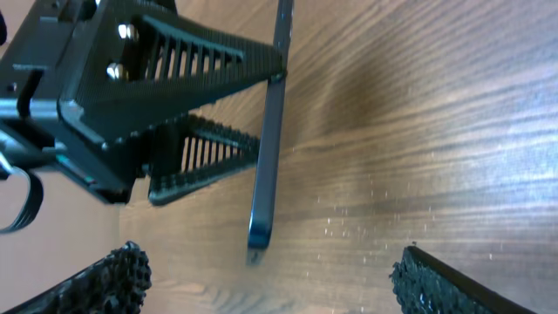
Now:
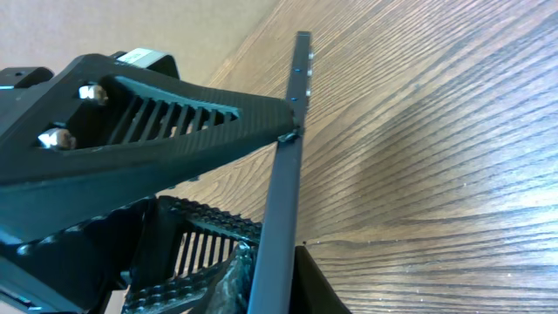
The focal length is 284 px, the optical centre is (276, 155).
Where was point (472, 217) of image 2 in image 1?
[412, 115]
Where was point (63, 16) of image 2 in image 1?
out of view
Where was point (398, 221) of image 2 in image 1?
[358, 124]
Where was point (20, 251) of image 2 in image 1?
moved
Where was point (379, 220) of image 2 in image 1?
[343, 126]
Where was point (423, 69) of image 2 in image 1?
out of view
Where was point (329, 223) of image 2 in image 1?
[302, 134]
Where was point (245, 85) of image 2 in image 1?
[223, 13]
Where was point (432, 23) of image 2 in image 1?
out of view
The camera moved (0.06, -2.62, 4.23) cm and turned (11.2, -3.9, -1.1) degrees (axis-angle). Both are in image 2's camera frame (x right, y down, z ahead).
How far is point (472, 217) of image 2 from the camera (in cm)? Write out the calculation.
Same point in image 1: (412, 115)
Lens distortion: small
With the camera's turn undone = (412, 115) rotated by (-11.2, 3.9, 1.1) degrees = (436, 173)
Shift in y = 173 - 217 = -44 px
Pixels from centre = 173 - 155 = 18 px
Depth = (focal length * move down - pixels from centre * move ahead) / shift = (284 * (-2.62) - 18 * 4.23) / (-44) = (-744.08 - 76.14) / (-44) = -820.22 / (-44) = 18.6 cm
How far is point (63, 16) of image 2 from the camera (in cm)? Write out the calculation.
Same point in image 1: out of view, so can't triangulate
Estimated depth: about 46.8 cm
